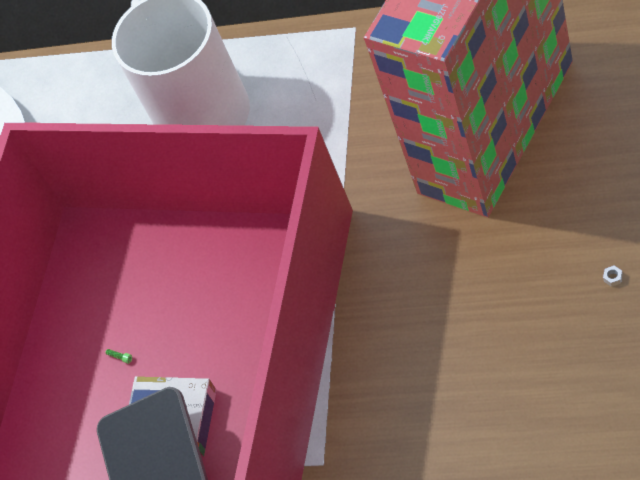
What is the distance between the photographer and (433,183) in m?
1.25

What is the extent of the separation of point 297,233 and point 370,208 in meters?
0.15

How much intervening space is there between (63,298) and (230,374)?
0.17 meters

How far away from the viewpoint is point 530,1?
118.0 centimetres

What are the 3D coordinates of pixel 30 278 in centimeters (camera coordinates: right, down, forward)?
(-23.6, 3.1, 129.4)

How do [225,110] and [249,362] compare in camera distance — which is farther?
[225,110]

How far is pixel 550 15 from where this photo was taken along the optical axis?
4.024ft

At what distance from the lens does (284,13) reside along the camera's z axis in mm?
1713

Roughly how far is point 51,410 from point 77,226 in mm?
169

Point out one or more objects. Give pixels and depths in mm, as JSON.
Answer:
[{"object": "nut", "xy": [612, 271], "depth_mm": 1196}]

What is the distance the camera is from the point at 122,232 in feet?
4.34

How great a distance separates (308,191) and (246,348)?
0.15m

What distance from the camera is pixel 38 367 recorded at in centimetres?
127.3

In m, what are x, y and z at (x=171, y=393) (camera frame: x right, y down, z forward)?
(-0.110, 0.113, 1.171)

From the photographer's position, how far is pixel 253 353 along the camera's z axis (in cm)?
123.3

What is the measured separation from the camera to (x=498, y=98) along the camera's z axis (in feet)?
3.89

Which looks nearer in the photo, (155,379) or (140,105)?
(155,379)

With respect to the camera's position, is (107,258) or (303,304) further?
(107,258)
